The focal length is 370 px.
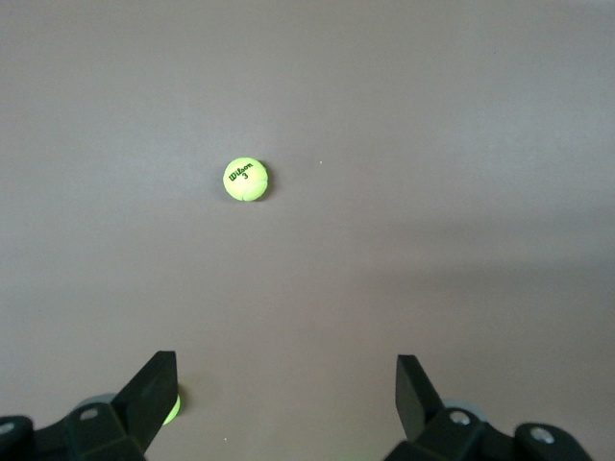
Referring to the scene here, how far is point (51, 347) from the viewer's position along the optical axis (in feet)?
2.196

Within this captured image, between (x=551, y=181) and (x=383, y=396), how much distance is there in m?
0.461

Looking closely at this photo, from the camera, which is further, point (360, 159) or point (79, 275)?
point (79, 275)

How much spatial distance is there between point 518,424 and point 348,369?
31.9 centimetres

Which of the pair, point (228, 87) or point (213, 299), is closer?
point (228, 87)

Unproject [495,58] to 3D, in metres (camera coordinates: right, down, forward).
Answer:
(0.293, -0.280, 0.585)

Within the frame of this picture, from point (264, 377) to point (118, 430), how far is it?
1.972 feet

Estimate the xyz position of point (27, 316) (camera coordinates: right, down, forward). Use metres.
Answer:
(-0.509, 0.147, 0.664)

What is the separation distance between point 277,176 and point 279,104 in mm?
116

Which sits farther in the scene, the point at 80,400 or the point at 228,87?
the point at 80,400

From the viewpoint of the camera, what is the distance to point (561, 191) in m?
0.607

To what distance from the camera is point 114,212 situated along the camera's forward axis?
63.5cm

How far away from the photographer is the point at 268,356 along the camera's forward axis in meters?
0.658

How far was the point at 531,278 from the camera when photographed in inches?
24.61

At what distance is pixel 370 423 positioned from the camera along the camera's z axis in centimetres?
66.7

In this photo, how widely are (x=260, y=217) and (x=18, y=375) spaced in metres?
0.538

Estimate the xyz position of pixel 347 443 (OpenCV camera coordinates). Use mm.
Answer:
(67, 380, 674)

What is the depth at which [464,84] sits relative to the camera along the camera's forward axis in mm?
591

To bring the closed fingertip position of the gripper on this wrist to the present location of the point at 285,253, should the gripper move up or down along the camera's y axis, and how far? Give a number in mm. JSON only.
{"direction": "up", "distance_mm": 31}

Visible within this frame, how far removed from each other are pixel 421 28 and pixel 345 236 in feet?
1.154

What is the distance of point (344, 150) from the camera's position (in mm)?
610

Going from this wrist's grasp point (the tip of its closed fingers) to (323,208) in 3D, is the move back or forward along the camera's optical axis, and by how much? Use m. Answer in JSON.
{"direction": "forward", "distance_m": 0.458}

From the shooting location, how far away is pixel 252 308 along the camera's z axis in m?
0.648

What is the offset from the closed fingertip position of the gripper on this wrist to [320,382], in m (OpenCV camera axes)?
(0.028, 0.201, 0.496)

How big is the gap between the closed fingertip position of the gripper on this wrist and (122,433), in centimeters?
7.9
